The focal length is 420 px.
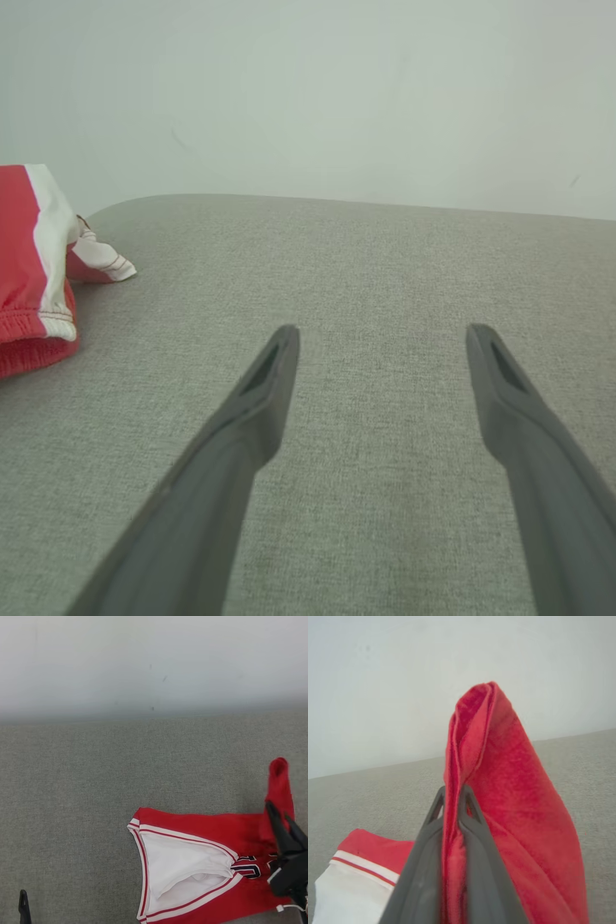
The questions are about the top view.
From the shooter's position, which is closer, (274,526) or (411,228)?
(274,526)

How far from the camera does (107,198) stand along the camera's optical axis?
28.71 inches

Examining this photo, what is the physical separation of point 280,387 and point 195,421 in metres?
0.143

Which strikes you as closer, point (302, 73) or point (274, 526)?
point (274, 526)

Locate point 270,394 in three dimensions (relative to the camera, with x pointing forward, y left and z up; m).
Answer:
(0.086, 0.007, -0.018)

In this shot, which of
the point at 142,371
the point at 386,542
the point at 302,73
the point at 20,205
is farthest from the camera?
the point at 302,73

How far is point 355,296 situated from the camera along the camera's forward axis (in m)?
0.288

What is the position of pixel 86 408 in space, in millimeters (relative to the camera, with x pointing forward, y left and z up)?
(233, 115, -53)

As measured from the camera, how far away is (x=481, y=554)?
154 mm

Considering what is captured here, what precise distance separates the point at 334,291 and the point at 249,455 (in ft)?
0.725

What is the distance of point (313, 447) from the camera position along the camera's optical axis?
7.85 inches

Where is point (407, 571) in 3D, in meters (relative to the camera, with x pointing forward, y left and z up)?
(0.154, -0.039, -0.106)

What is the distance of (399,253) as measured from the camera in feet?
1.106

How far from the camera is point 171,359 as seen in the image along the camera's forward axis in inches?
10.05

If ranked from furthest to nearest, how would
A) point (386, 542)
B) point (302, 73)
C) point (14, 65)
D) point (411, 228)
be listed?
point (14, 65), point (302, 73), point (411, 228), point (386, 542)

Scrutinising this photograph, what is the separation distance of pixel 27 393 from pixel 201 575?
229 millimetres

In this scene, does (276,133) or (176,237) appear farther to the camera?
(276,133)

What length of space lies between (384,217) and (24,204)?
28.4cm

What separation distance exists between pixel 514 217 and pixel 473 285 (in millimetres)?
168

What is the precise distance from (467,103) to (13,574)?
2.049ft

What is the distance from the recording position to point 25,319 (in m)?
0.235

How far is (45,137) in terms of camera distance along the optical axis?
698 millimetres

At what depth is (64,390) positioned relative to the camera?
0.801ft
